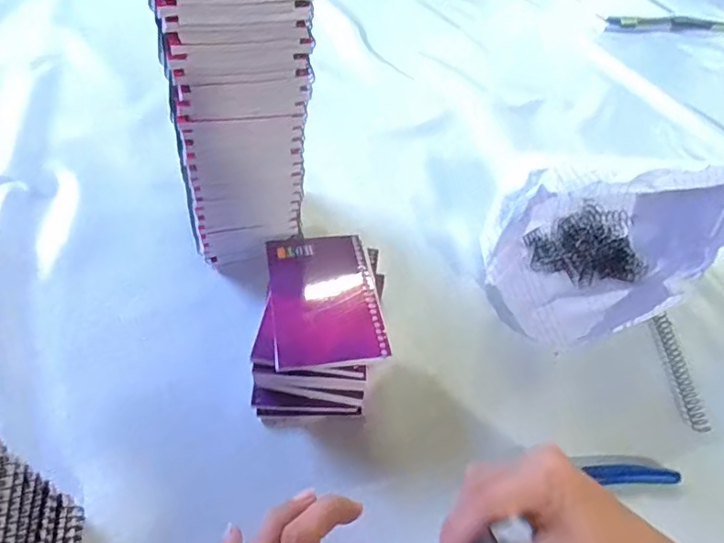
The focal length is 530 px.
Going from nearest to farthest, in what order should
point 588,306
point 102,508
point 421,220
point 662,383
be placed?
1. point 102,508
2. point 662,383
3. point 588,306
4. point 421,220

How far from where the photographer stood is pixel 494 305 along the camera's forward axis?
0.487 meters

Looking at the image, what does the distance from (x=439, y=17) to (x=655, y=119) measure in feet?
1.568

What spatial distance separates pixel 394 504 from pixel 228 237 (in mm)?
263

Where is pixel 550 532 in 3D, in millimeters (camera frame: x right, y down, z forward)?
(94, 131, 262)

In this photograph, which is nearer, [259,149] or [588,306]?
[259,149]

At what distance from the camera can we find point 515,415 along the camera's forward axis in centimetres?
41.0

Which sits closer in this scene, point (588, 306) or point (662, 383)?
point (662, 383)

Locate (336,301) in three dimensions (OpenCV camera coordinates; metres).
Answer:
(-0.019, 0.023, 0.403)

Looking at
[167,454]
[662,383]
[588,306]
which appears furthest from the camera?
[588,306]

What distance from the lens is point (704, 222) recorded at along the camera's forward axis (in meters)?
0.477

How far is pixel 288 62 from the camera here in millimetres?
360

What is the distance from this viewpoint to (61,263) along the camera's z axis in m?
0.488

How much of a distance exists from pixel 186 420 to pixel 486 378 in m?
0.238

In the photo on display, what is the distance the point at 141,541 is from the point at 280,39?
33.2cm

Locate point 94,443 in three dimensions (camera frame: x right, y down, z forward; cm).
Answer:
(-18.6, 12.0, 37.6)

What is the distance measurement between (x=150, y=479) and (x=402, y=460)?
17.3 cm

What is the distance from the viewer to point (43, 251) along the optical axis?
496mm

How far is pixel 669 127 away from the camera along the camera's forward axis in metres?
0.749

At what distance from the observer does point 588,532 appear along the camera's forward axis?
0.258 metres

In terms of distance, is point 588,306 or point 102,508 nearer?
point 102,508

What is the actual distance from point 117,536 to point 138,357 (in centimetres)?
13.9

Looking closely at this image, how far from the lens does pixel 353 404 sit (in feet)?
1.325
